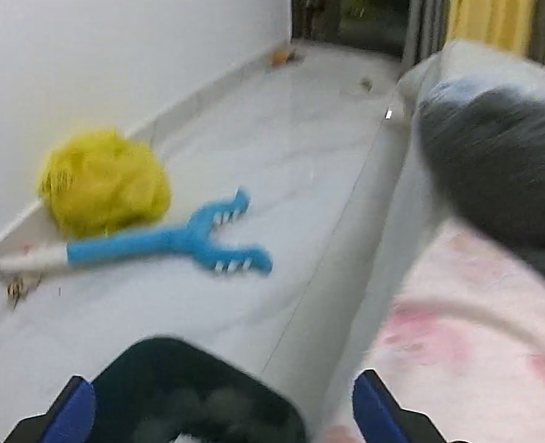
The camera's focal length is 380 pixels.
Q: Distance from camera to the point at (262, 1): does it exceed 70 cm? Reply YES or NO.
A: YES.
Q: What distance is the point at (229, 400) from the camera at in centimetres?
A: 41.7
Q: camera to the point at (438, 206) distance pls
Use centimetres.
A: 33.3
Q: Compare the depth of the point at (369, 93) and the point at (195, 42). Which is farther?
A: point at (369, 93)
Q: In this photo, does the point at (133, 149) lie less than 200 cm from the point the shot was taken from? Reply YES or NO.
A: YES.
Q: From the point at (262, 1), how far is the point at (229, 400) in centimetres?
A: 190.4
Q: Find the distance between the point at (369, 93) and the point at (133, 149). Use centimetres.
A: 118.4
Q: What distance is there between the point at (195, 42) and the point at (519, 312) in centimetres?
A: 144.7
